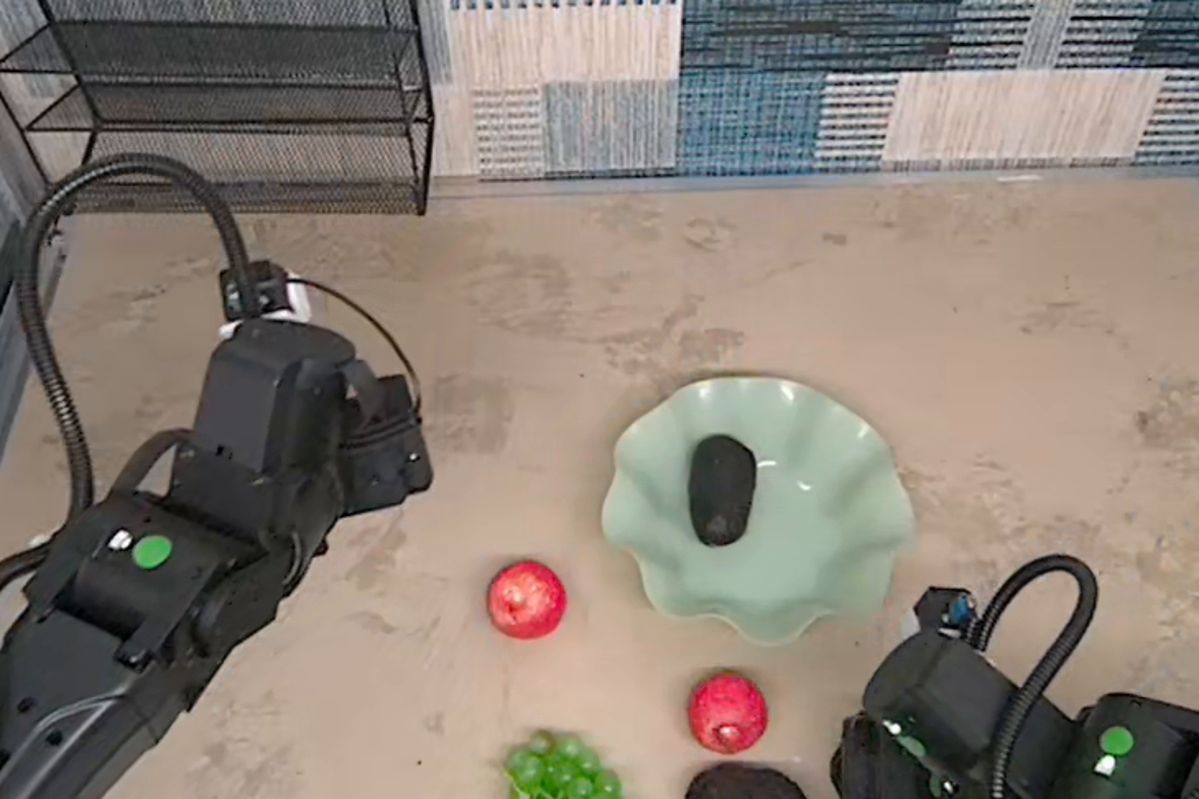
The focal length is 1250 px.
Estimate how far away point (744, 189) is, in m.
1.265
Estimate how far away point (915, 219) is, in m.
1.214
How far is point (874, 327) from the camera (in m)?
1.120
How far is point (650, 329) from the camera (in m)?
1.120
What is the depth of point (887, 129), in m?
1.238
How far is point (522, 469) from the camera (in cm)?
103.2
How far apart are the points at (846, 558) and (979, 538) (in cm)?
11.7
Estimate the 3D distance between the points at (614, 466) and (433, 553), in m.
0.158
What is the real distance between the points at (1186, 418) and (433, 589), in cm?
64.6
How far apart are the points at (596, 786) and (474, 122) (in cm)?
64.3
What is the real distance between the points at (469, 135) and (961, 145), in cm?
49.4
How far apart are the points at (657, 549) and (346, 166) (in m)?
0.534
